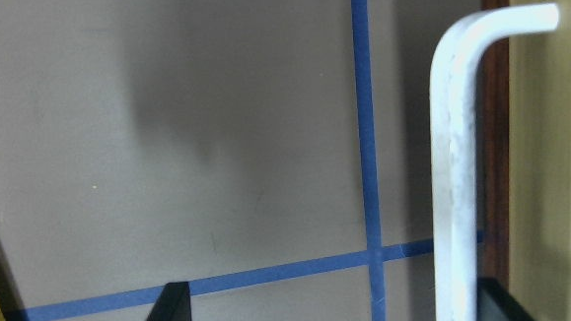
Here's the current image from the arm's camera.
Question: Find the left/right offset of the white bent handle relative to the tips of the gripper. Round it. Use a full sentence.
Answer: The side offset from the fingertips to the white bent handle works out to 4 centimeters right.

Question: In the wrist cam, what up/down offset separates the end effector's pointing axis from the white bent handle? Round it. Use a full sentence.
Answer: To bring the jaws onto the white bent handle vertically in the wrist view, the gripper should travel 8 centimeters up.

